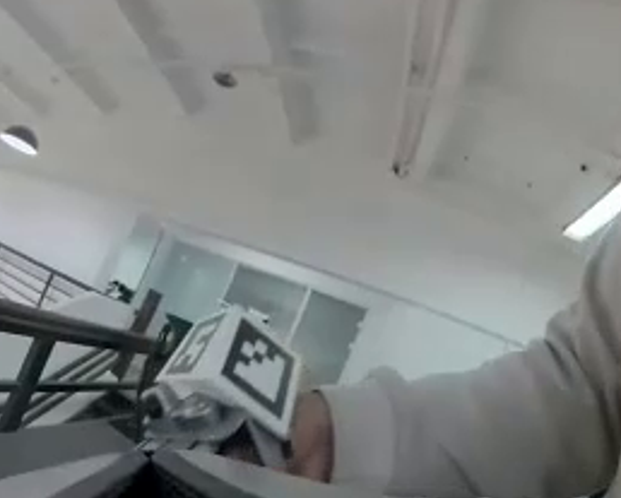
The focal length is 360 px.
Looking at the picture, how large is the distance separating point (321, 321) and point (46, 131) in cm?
567.0

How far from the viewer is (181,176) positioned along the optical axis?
4651mm

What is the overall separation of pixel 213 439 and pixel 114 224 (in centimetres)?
512.5

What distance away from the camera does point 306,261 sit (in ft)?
14.09

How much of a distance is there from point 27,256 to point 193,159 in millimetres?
2974

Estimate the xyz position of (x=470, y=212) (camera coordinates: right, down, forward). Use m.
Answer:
(1.799, -0.403, 4.320)

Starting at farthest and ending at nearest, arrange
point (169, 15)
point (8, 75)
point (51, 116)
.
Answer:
point (51, 116), point (8, 75), point (169, 15)

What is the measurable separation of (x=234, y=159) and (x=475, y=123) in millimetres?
2754

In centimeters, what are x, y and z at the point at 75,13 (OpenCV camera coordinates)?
(-235.9, -280.3, 314.6)

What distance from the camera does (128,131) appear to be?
488.1cm

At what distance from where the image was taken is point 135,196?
4.62m

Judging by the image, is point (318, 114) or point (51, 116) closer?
point (318, 114)

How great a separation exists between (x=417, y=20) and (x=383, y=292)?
2618 millimetres

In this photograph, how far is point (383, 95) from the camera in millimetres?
3581

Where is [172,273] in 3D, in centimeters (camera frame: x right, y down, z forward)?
(-238.1, 41.6, 608.0)

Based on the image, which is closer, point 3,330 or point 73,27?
point 3,330

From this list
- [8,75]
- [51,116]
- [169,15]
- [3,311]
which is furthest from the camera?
[51,116]

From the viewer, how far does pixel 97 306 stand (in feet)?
10.24

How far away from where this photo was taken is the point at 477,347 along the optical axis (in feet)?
13.29

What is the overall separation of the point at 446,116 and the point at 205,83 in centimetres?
263.7

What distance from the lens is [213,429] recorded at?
7.74 inches

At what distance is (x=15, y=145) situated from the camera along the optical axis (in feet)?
11.29

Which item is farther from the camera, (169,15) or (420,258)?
(420,258)
